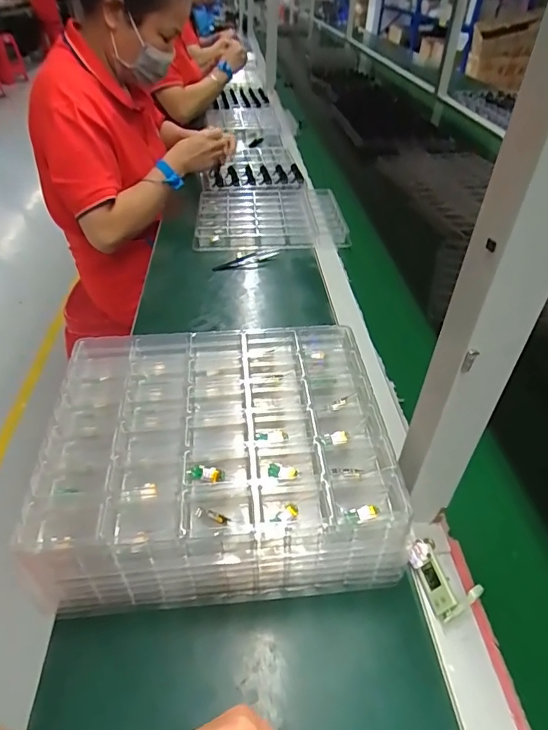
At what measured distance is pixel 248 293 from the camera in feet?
2.464

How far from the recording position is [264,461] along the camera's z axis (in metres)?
0.411

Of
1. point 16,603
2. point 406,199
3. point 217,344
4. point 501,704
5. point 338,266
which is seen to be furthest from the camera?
point 16,603

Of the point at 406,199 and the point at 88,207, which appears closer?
the point at 88,207

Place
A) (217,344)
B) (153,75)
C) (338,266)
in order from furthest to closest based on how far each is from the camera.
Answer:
1. (153,75)
2. (338,266)
3. (217,344)

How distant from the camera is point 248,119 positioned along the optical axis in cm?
153.5

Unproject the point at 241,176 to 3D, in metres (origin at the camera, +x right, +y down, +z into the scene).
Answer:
(-0.074, -0.434, 1.081)

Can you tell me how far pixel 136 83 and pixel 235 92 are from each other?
2.539ft

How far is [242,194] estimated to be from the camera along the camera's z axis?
1.008 m

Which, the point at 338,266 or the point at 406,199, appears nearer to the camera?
the point at 338,266

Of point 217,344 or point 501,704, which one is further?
point 217,344

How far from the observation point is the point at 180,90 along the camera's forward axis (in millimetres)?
1325

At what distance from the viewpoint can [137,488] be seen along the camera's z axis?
397mm

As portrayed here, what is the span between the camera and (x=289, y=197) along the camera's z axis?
101.5 cm

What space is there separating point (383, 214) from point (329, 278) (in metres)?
0.497

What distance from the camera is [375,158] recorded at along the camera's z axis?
1.251 meters

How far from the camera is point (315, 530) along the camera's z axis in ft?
1.151

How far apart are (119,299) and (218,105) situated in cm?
83.9

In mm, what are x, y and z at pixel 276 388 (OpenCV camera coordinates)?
(2, 23, 462)

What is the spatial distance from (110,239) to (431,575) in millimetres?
787

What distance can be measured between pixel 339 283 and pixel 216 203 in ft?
1.252

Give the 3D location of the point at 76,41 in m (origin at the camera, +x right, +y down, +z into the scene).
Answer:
(-0.369, -0.604, 0.876)

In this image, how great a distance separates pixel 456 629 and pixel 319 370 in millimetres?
259
